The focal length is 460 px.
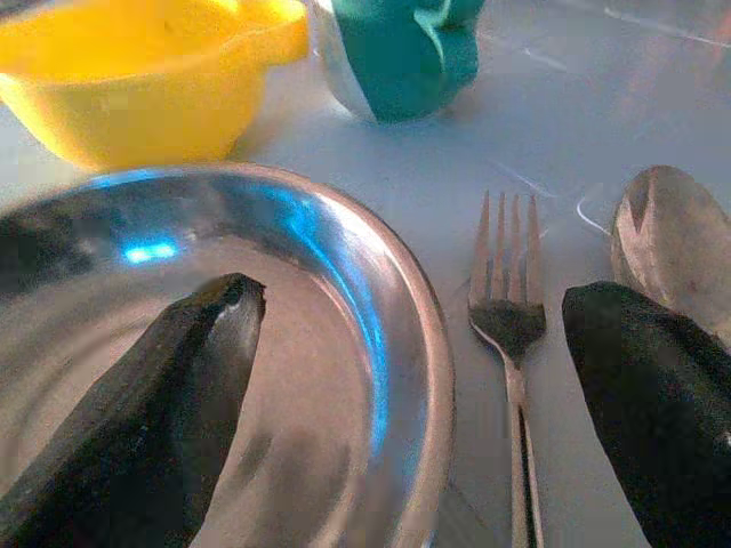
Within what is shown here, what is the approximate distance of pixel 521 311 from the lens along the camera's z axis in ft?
0.463

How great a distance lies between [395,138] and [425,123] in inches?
0.81

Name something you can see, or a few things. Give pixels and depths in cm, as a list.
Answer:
- spoon [668, 234]: 14.3 cm
- fork [509, 323]: 13.8 cm

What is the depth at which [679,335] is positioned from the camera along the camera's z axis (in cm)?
7.2

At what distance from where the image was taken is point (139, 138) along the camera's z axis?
16.9cm

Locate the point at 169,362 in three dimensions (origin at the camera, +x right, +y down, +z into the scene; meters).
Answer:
(-0.028, 0.013, 0.065)

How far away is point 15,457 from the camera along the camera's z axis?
0.118 meters

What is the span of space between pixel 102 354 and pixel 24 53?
5.60 inches

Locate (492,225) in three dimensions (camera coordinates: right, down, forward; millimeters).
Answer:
(48, -16, 173)

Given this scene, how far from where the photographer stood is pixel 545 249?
16.2 cm

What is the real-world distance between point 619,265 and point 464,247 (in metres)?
0.050

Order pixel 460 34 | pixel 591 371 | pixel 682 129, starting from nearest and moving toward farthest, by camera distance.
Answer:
pixel 591 371, pixel 460 34, pixel 682 129

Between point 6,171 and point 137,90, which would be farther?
point 6,171

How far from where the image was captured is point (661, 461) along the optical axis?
6.7cm

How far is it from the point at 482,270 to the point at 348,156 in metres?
0.088

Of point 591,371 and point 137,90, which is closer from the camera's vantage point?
point 591,371

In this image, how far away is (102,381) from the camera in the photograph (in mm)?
63

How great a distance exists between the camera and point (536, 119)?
0.760ft
